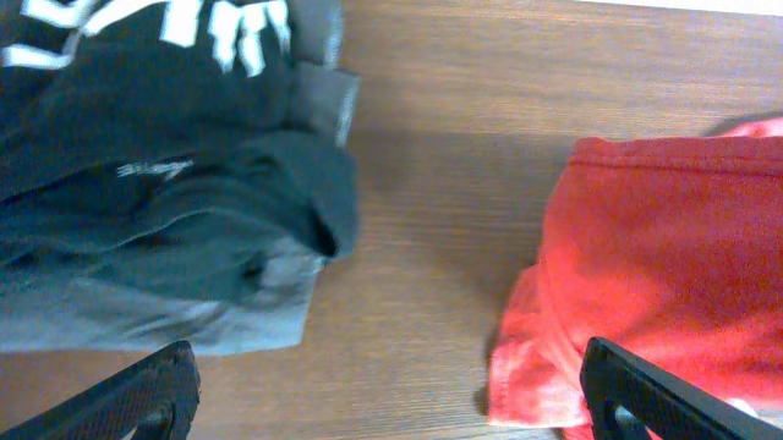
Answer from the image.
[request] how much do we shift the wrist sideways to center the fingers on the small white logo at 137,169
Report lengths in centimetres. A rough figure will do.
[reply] 13 to the left
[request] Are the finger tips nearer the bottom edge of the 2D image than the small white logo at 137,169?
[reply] yes
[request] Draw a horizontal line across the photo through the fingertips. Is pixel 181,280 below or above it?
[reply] above
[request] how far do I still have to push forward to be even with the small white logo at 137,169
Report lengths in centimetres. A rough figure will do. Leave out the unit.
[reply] 13
